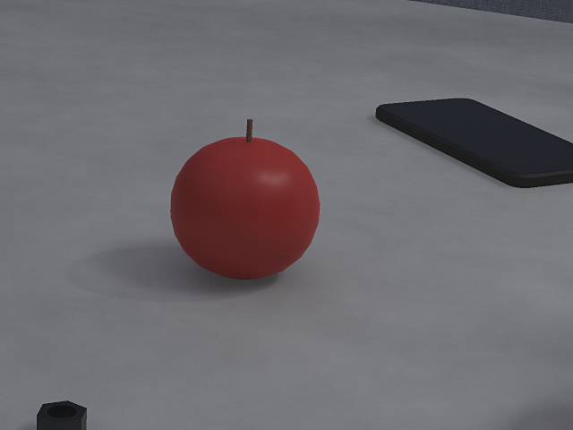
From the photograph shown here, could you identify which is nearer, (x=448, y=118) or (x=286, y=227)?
(x=286, y=227)

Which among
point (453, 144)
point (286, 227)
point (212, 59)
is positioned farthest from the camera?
point (212, 59)

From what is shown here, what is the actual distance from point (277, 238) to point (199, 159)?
0.051 metres

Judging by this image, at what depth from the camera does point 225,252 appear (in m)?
0.695

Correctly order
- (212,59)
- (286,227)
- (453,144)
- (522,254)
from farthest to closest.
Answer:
(212,59) → (453,144) → (522,254) → (286,227)

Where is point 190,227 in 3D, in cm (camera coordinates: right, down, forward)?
(-4.2, 0.5, 69.8)

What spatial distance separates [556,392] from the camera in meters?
0.627

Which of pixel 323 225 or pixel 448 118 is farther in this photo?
pixel 448 118

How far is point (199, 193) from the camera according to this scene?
694mm

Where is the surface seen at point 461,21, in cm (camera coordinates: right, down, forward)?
(14.4, -15.8, 130.4)

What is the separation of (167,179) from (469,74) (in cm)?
34.5

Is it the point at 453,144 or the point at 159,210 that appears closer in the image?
the point at 159,210

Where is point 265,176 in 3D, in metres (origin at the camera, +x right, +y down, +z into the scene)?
(-0.009, -0.017, 0.692)

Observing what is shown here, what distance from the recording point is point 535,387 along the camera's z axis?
630 mm

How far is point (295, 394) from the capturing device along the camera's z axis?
610mm

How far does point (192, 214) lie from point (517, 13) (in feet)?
10.039

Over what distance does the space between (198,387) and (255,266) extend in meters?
0.101

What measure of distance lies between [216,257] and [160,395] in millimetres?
109

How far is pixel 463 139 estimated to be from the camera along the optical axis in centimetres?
93.8

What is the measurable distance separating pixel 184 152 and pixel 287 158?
0.208 metres

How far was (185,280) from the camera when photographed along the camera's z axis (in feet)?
2.350

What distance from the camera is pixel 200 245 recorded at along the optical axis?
69.9cm

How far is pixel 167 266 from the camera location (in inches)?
28.82
